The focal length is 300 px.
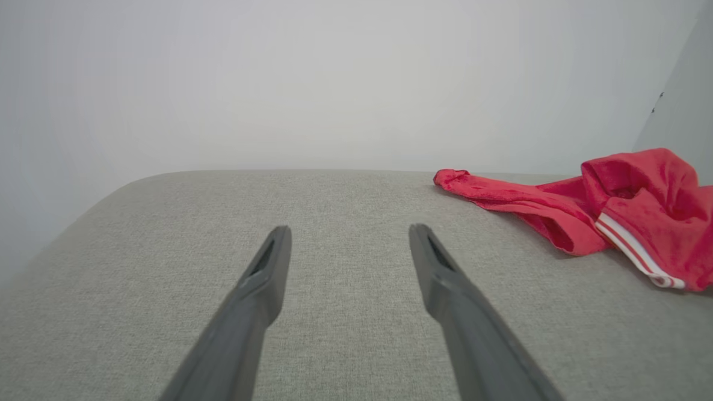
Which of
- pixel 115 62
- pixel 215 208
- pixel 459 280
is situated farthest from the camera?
pixel 115 62

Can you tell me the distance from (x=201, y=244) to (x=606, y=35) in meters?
0.767

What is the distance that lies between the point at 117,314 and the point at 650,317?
436 millimetres

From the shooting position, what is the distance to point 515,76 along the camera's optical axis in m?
0.564

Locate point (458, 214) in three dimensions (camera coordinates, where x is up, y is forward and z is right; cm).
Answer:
(-1.6, 35.2, 11.9)

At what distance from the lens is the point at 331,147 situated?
0.602 meters

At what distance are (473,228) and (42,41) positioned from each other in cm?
74.9

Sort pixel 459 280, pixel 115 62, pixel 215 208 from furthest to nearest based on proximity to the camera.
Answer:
pixel 115 62 > pixel 215 208 > pixel 459 280

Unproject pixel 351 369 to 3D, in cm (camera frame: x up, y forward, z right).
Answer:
(-11.5, 20.5, -0.4)

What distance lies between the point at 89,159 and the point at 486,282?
764 millimetres

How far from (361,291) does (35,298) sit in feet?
0.952

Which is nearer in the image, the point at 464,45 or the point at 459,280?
the point at 459,280

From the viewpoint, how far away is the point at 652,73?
585 millimetres

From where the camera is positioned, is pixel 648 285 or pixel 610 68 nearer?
pixel 648 285

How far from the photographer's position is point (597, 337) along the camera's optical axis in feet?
0.743

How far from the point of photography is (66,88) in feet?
1.677

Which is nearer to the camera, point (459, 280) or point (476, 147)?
point (459, 280)

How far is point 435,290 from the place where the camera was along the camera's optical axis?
81mm

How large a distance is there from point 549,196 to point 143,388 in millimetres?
398

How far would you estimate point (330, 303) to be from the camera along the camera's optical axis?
243 millimetres

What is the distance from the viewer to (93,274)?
0.270 metres

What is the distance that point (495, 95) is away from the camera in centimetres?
57.9

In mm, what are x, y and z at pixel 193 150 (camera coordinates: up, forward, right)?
(100, 588, -328)
